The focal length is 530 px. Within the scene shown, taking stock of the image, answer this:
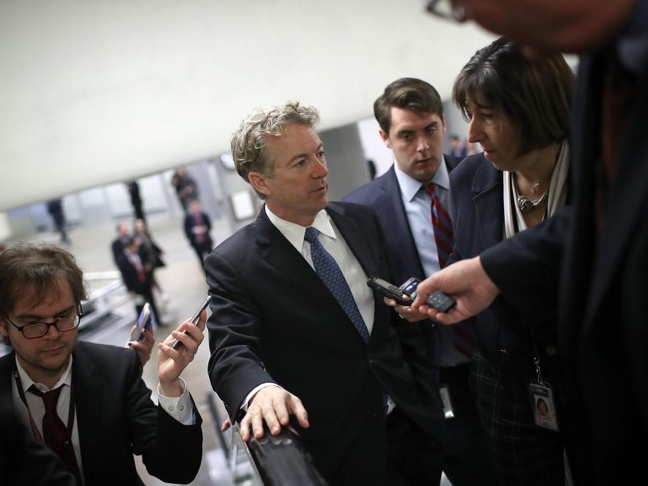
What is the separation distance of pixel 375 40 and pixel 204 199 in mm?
14535

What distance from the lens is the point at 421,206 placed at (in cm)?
281

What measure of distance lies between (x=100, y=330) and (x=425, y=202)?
7.03 metres

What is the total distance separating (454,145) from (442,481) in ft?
23.0

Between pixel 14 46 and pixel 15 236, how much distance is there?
19933 mm

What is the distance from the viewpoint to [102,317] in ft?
28.8

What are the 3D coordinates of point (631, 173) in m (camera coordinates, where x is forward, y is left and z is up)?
(0.70, -0.40, 0.09)

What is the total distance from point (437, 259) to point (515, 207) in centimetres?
97

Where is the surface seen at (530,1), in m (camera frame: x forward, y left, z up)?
(0.72, -0.28, 0.33)

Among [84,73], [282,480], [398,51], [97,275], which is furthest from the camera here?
[97,275]

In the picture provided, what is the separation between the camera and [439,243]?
2.67m

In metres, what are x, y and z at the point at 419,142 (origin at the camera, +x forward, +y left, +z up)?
(2.75, -0.50, 0.52)

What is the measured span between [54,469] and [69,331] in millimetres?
532

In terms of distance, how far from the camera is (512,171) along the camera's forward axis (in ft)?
5.76

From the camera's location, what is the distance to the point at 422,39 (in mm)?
3173

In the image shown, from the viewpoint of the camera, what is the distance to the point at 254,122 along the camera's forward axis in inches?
85.2

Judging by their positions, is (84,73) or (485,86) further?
(84,73)

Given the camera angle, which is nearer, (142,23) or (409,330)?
(409,330)

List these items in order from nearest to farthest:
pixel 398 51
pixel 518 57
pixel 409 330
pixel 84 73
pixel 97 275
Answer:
pixel 518 57 → pixel 409 330 → pixel 84 73 → pixel 398 51 → pixel 97 275

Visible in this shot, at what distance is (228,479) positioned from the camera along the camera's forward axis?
3.29 m

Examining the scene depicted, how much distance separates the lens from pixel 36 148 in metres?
2.67

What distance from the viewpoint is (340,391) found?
1966 mm

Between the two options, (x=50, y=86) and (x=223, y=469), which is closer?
(x=50, y=86)
